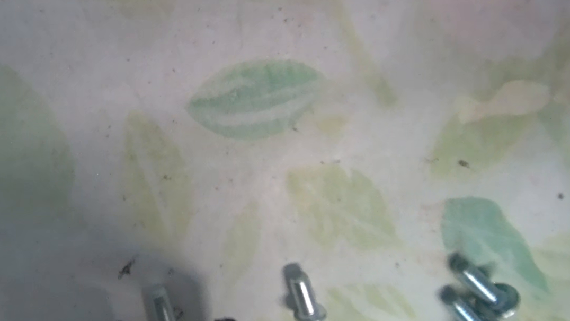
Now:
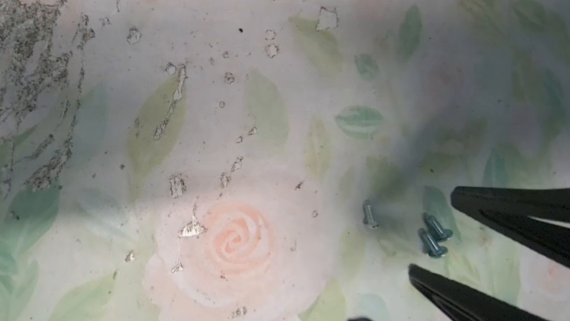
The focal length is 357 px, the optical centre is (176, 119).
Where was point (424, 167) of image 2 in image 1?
[444, 161]
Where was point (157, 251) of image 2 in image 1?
out of view
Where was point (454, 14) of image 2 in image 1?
out of view
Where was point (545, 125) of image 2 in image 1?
out of view
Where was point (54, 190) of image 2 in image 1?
out of view
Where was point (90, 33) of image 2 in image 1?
out of view
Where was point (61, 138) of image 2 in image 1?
out of view
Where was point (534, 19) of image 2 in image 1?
out of view
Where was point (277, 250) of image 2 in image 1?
out of view
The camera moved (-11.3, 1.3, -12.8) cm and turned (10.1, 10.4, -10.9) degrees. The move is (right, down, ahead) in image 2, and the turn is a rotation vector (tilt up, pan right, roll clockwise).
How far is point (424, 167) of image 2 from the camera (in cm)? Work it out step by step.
Same point in image 1: (444, 161)
Lens distortion: small
Without the rotation = (444, 161) rotated by (-10.1, -10.4, 10.9) degrees = (346, 260)
Disparity in y = 260 - 167 = 93 px
Pixels from centre = 260 - 119 = 141 px
Depth = (focal length · move down - pixels from centre · move ahead) / disparity = (357 · 1.3 - 141 · (-12.8)) / 93 = (464.1 - (-1804.8)) / 93 = 2268.9 / 93 = 24.4 cm
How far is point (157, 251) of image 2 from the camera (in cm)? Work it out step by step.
Same point in image 1: out of view, so can't triangulate
Depth by eye ≈ 19.4 cm
